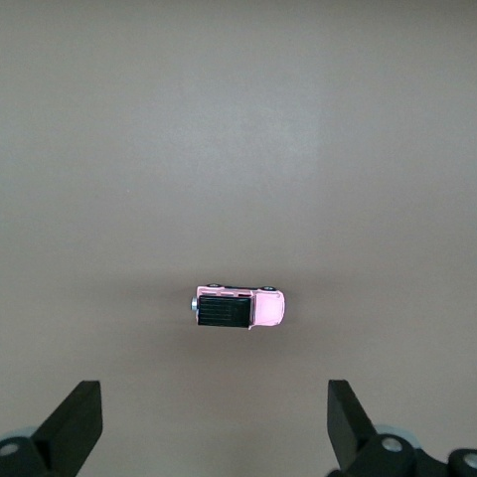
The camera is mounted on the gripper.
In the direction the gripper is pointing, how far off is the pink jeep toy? 0.355 m
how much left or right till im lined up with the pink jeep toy right by 0.008 m
